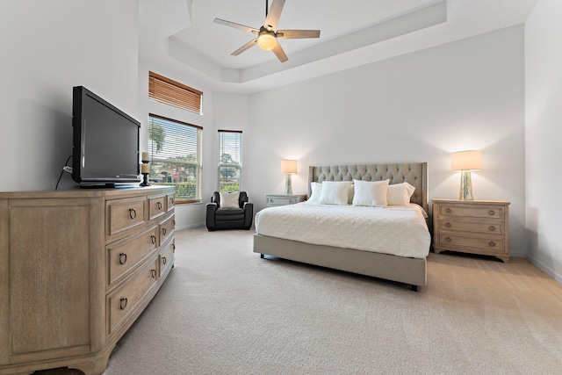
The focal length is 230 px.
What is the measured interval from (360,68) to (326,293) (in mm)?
4264

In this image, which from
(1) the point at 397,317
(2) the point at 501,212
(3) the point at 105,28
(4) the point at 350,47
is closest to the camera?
(1) the point at 397,317

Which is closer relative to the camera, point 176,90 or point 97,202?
point 97,202

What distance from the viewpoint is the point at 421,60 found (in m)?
4.05

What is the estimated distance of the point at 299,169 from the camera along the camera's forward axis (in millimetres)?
5414

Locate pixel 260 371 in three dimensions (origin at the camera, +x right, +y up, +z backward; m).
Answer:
(-0.11, -1.01, -1.28)

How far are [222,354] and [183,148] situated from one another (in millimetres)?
4645

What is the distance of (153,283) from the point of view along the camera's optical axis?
6.50 feet

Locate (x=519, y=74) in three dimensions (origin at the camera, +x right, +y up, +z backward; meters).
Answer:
(3.44, 1.63, -3.38)

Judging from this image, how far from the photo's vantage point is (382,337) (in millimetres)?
1566

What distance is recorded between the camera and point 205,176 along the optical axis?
5.70 meters

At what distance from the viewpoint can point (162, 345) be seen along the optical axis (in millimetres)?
1488

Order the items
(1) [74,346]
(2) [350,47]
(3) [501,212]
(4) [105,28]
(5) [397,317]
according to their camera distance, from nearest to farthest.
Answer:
(1) [74,346] → (5) [397,317] → (4) [105,28] → (3) [501,212] → (2) [350,47]

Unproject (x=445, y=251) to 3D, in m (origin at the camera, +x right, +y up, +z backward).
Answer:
(2.52, -0.98, -3.58)

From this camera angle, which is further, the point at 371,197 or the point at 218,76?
the point at 218,76

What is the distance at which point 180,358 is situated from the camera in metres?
1.38

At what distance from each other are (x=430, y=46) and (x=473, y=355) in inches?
175

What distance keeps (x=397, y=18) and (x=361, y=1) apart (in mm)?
735

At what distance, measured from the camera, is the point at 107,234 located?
1.32m

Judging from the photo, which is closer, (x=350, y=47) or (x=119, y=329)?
(x=119, y=329)

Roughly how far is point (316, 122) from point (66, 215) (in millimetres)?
4646

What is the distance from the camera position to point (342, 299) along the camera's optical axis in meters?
2.10

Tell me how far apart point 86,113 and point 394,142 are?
14.4ft
